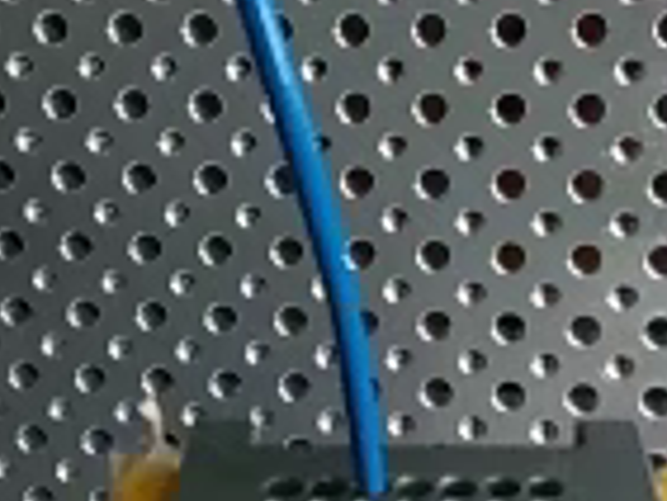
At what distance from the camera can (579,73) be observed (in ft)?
1.172

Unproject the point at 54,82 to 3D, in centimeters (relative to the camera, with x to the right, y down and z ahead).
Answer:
(-7.4, -4.5, 38.5)

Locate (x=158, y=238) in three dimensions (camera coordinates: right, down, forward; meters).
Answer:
(-0.048, -0.003, 0.393)

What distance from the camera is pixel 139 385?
409mm

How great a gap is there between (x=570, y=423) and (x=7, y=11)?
0.187 m

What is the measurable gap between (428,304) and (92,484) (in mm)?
118

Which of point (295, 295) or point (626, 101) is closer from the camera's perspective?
point (626, 101)

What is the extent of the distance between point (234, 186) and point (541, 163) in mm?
83

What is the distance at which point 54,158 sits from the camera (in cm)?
39.2

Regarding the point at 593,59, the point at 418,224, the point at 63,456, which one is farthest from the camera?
the point at 63,456

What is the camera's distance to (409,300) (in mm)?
385

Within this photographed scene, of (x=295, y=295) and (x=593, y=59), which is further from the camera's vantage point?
(x=295, y=295)

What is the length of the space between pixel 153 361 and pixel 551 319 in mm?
114

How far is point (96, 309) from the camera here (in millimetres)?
404

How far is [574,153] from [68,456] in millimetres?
174

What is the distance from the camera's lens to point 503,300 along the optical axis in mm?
380

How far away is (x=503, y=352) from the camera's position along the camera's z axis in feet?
1.264

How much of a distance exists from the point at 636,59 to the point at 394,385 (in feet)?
0.365

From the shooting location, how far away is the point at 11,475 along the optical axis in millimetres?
427

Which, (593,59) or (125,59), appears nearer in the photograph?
(593,59)

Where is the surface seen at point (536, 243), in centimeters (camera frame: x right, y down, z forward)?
(5.4, -0.2, 37.3)

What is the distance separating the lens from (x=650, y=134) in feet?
1.176

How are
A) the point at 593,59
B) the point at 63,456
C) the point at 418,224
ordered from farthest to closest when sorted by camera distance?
1. the point at 63,456
2. the point at 418,224
3. the point at 593,59
